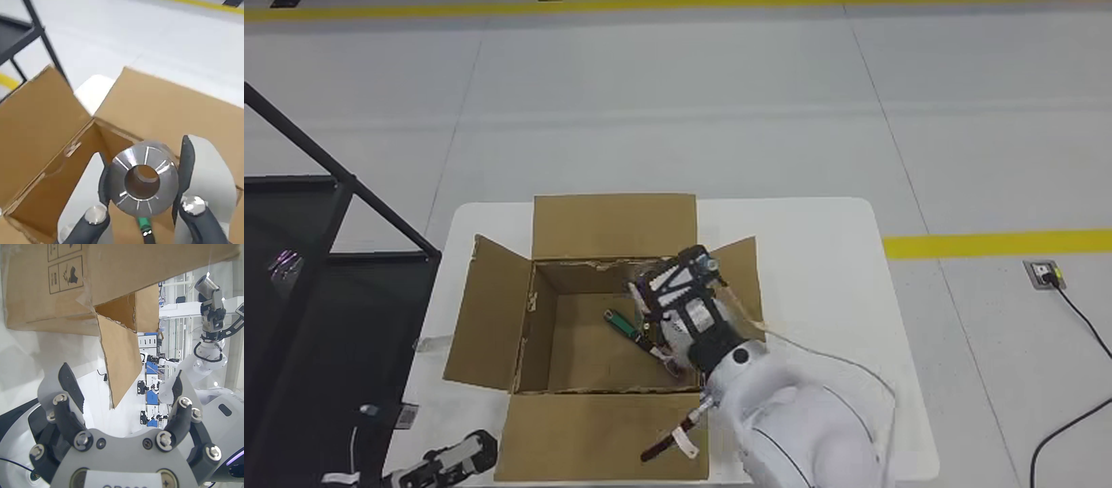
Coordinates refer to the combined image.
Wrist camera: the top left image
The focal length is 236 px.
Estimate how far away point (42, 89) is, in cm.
38.3
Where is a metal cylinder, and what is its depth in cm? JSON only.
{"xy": [126, 195], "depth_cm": 11.8}
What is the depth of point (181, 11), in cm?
213.3
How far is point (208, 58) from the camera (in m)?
1.74
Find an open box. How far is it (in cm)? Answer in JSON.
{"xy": [160, 116], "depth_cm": 42.4}
